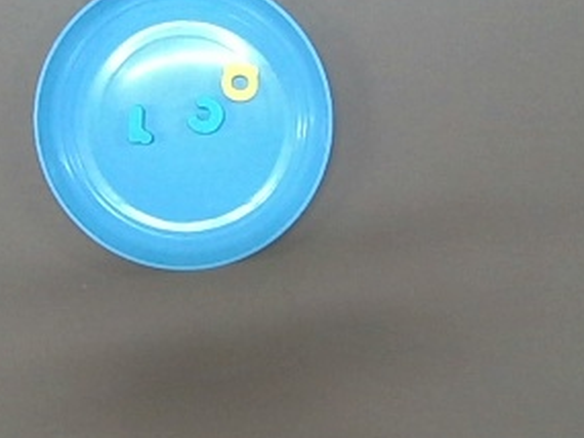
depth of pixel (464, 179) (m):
0.57
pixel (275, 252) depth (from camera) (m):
0.56
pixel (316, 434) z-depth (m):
0.59
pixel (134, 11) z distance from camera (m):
0.52
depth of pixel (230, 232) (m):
0.55
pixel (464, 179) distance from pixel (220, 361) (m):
0.22
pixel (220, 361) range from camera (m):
0.57
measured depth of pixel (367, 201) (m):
0.56
